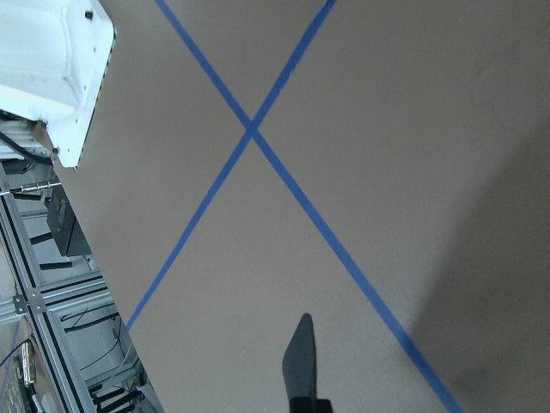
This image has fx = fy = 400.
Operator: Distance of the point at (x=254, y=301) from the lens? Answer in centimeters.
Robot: 38.3
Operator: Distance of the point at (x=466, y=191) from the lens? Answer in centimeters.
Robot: 23.7
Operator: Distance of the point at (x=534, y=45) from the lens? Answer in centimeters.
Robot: 20.3
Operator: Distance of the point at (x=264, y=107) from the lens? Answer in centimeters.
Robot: 34.1
